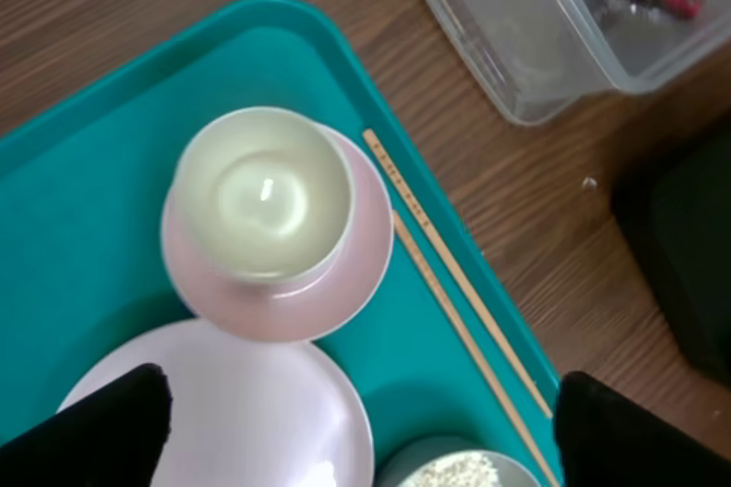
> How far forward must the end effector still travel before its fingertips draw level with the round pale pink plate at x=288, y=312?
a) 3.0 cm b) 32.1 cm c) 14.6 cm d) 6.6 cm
c)
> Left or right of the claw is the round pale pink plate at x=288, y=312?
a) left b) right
a)
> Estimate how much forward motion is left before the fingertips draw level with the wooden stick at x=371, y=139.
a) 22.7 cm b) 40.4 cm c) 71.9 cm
a)
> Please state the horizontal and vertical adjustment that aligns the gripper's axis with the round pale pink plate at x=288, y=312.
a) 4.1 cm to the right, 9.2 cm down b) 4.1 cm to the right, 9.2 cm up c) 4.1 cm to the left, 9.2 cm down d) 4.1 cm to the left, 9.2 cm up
c)
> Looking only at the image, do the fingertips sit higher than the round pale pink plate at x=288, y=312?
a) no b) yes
a)
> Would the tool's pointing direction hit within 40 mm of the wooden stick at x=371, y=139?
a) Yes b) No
a)
